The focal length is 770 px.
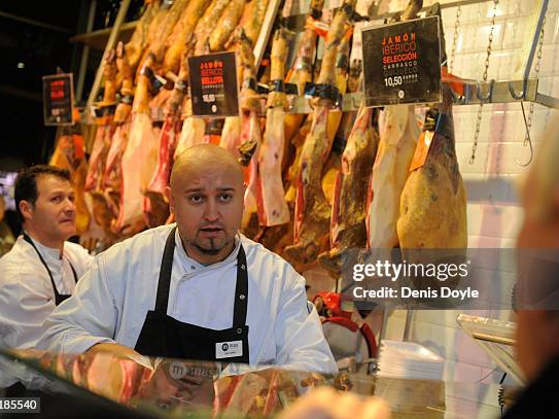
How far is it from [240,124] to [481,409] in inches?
133

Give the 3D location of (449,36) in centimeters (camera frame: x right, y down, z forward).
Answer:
(99, -101, 446)

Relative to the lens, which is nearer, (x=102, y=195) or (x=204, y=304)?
(x=204, y=304)

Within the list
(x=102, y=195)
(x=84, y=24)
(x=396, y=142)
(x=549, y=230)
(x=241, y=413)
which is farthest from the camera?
(x=84, y=24)

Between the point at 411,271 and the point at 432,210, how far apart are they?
160 centimetres

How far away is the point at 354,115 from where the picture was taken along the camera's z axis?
456cm

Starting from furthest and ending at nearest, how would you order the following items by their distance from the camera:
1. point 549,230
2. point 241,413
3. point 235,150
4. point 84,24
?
point 84,24
point 235,150
point 241,413
point 549,230

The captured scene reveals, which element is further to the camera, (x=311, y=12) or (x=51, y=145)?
(x=51, y=145)

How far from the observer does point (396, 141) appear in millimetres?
3776

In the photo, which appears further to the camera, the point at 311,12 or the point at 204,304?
the point at 311,12

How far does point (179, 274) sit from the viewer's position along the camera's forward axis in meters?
3.08

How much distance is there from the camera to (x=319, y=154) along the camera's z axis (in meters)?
4.25

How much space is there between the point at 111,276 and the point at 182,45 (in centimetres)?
320

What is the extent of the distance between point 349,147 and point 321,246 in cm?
60

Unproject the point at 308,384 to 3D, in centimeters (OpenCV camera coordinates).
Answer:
(5, 33, 145)

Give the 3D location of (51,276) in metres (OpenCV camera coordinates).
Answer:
(-1.20, 0.35, 4.04)

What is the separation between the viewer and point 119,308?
3018 mm

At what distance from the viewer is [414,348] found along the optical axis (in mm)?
3430

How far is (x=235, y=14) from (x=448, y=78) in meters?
2.35

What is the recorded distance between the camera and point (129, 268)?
3.03 metres

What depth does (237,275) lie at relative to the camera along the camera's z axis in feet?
10.1

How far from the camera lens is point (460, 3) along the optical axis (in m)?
4.40

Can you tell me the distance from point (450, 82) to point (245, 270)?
1.34 meters
